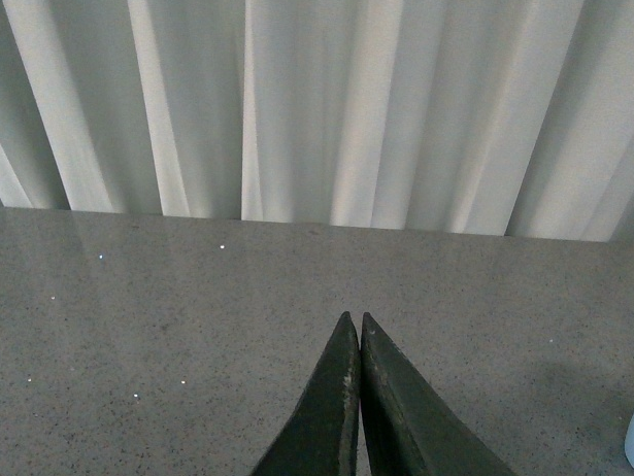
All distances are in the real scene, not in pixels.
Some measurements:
- range the spot at (420, 349) to the spot at (416, 210): 292 millimetres.
- which farther the spot at (344, 212) or the spot at (621, 400): The spot at (344, 212).
- the spot at (163, 52) range from camera: 514 millimetres.
- the spot at (314, 344) distance from the spot at (88, 223): 450 millimetres.
